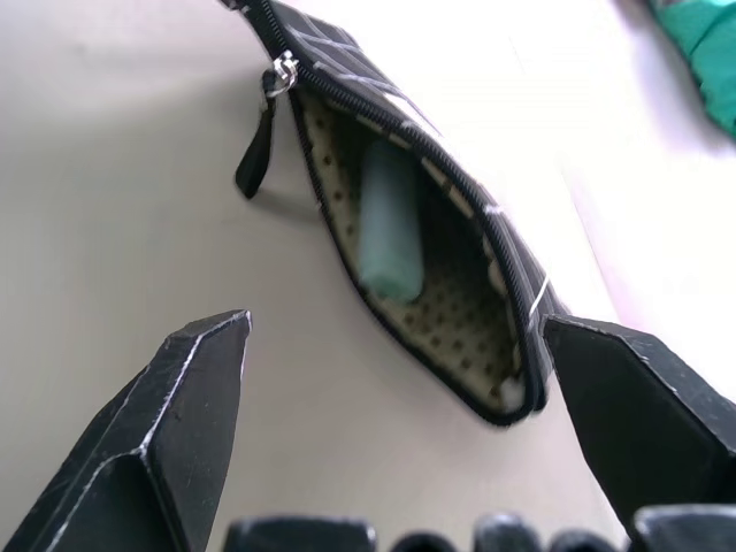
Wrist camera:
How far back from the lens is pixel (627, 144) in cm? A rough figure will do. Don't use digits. Thirty-four centimetres
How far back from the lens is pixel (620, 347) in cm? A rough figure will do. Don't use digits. Seven centimetres
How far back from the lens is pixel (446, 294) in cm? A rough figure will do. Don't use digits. Nineteen centimetres
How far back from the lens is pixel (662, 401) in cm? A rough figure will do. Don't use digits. Six centimetres
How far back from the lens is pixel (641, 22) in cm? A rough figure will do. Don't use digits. Forty-two centimetres
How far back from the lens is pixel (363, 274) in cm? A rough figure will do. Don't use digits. Eighteen centimetres
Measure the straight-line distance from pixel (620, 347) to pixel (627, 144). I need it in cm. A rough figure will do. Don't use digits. Thirty-three centimetres
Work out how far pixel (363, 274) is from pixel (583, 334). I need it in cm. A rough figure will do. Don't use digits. Ten centimetres
